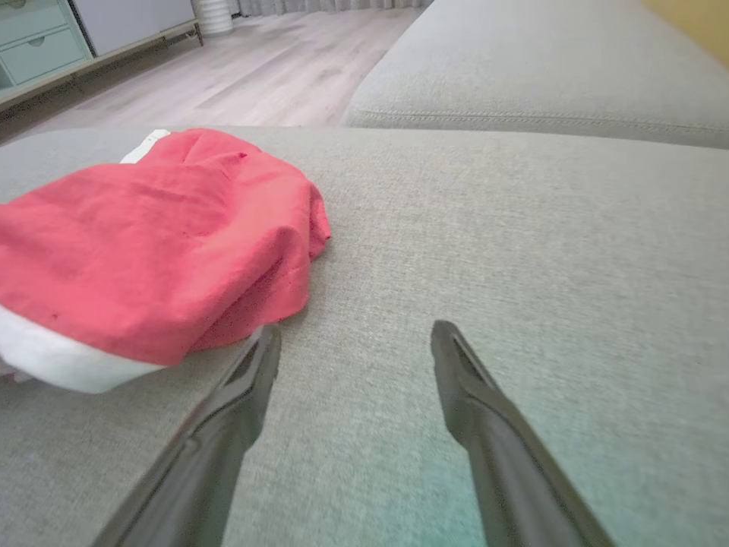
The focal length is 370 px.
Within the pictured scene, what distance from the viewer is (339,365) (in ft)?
0.513

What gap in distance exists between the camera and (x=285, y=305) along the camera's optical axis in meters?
0.167

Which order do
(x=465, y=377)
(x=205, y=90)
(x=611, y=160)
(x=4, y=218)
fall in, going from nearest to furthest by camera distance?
(x=465, y=377)
(x=4, y=218)
(x=611, y=160)
(x=205, y=90)

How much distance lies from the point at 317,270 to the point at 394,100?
405 mm

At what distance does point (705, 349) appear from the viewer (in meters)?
0.153

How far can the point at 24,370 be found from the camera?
4.89 inches

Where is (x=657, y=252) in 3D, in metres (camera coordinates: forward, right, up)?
(0.197, 0.151, 0.011)

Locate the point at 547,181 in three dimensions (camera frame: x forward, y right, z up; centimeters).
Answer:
(25.7, 12.1, 6.1)

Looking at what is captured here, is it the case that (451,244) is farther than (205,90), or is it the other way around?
(205,90)

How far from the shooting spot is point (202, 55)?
246.4cm

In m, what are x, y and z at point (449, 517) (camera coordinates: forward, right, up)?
(0.116, 0.028, -0.079)

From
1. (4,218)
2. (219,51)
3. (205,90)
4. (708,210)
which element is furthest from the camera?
(219,51)

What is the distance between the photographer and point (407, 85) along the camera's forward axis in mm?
538

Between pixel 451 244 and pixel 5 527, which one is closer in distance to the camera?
pixel 5 527

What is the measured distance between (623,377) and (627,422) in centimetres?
1.9

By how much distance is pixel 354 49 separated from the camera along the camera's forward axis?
2.238 metres

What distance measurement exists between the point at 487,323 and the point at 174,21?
10.051 ft

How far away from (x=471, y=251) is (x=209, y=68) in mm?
2511

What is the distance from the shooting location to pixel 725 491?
0.115 meters

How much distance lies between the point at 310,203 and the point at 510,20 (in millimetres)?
725

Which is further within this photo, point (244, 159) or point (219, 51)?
point (219, 51)

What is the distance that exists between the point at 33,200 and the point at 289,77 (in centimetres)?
199.7

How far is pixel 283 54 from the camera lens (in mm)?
2306
